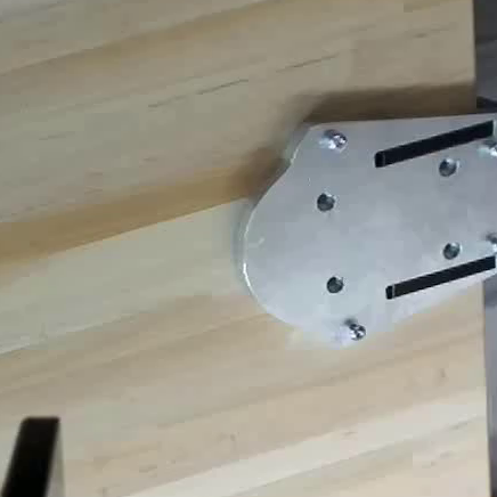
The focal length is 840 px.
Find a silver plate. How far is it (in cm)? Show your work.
Location: (407, 203)
Endpoints: (401, 119), (424, 308)
Size in the image = √((424 − 401)² + (308 − 119)²) = 190 px
Actual size ≈ 15.8 cm
Depth = focal length × actual size ÷ size in the image = 840 × 15.8 ÷ 190 = 69.9 cm
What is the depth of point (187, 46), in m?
0.584
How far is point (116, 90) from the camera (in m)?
0.587
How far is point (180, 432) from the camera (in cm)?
71.8
